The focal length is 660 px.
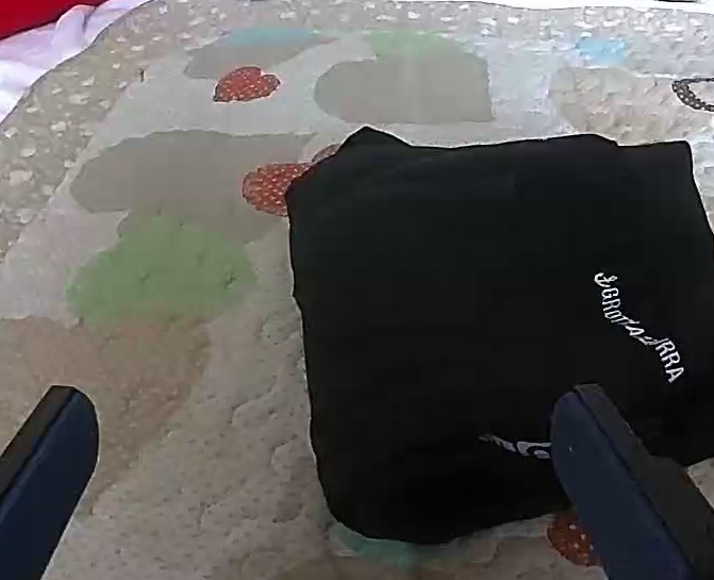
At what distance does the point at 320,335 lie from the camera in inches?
8.94

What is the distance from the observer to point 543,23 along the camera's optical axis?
551mm

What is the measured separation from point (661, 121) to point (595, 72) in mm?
71

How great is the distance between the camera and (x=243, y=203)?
36.3 centimetres

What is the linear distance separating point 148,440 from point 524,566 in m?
0.149

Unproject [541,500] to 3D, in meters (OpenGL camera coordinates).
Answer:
(0.060, -0.070, -0.202)

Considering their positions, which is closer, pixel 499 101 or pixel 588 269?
pixel 588 269

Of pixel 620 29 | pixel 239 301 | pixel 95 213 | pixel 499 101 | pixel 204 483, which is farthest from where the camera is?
pixel 620 29

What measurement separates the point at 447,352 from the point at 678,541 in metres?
0.139

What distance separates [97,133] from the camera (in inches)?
16.55

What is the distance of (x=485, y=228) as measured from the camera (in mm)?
258

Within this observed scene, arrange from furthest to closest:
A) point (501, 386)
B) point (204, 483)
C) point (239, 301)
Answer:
point (239, 301) > point (204, 483) > point (501, 386)

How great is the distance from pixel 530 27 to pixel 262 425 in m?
0.453

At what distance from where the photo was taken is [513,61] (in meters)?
0.465

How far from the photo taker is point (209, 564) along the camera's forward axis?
209mm

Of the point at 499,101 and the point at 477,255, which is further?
the point at 499,101

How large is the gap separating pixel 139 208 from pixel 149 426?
156mm

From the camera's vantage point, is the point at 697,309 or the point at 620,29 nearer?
the point at 697,309

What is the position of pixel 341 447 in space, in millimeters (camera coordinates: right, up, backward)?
(-4, -47, -193)

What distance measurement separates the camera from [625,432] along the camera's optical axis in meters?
0.099

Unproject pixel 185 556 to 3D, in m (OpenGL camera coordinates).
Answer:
(-0.058, -0.094, -0.211)

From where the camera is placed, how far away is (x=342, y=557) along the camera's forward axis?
0.211 metres

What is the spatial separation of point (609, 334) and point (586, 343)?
0.012 metres
